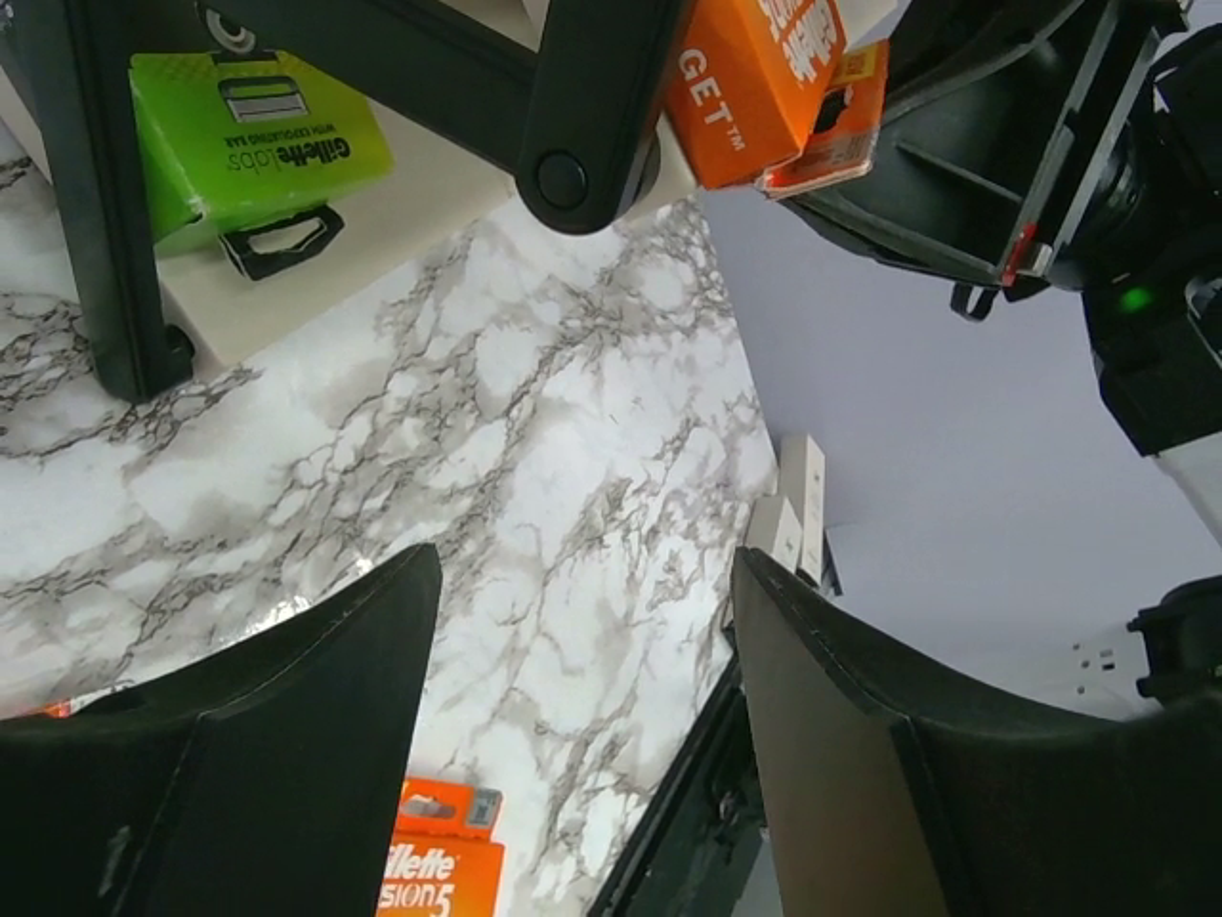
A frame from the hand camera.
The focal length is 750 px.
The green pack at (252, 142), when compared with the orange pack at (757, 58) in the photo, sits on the left.
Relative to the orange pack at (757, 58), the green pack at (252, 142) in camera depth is farther.
